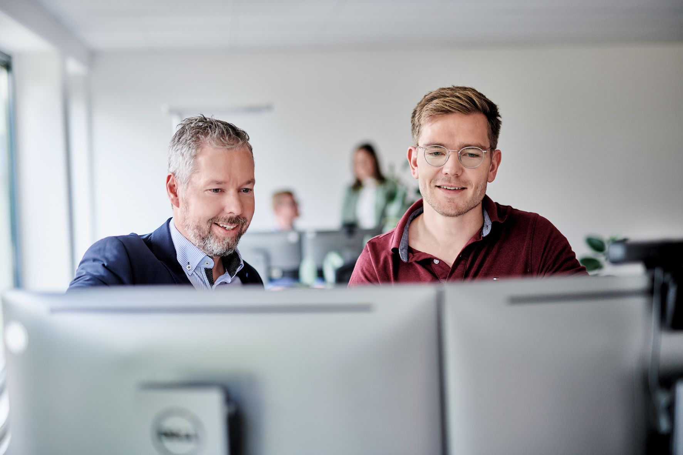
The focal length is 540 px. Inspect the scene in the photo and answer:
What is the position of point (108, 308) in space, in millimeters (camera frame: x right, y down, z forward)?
(-308, 108, 718)

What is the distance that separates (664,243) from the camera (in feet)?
2.53

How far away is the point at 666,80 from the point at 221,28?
5263 mm

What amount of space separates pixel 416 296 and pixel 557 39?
6.29 m

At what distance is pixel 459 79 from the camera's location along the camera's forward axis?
248 inches

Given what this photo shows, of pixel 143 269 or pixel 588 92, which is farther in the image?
pixel 588 92

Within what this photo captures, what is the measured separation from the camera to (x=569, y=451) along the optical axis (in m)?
0.71

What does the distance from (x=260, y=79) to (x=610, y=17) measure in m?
3.62

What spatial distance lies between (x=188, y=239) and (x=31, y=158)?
3.99m

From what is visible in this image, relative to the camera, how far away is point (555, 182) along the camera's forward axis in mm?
6457

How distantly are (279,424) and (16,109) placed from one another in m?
4.85

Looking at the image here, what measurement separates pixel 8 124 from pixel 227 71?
7.53ft

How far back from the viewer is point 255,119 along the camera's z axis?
6.07m

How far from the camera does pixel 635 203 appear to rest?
6586 mm

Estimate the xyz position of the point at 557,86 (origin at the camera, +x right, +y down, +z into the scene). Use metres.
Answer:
(2.54, -1.67, 6.38)

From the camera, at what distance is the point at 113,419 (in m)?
0.71

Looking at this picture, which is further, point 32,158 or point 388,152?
point 388,152

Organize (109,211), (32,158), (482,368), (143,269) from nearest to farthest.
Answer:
(482,368) < (143,269) < (32,158) < (109,211)

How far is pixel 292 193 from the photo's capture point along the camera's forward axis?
5625 mm

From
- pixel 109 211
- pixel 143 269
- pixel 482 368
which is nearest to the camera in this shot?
pixel 482 368

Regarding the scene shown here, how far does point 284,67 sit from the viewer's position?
607cm

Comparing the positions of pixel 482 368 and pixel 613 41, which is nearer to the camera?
pixel 482 368

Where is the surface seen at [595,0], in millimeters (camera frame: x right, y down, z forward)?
(2182, -1952, 4660)
